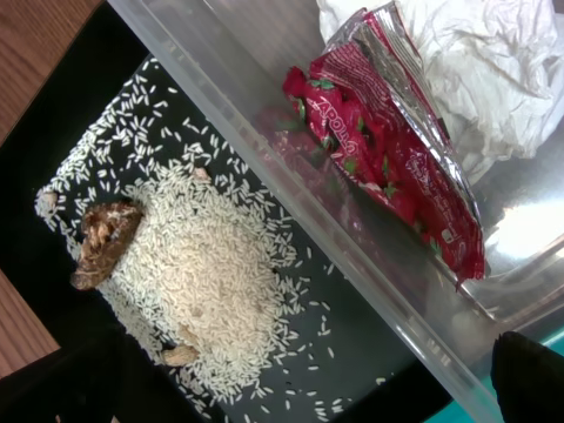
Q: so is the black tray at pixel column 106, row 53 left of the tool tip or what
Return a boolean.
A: True
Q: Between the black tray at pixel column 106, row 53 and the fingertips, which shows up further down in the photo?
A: The fingertips
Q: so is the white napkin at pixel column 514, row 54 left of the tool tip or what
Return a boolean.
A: False
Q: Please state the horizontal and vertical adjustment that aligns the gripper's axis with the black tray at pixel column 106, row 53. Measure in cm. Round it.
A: left by 12, then up by 6
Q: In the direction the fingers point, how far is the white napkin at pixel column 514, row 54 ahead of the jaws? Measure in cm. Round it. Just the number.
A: 10
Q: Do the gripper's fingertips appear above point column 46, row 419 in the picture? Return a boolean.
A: True
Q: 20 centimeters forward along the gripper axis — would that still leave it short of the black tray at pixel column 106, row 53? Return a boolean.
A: False
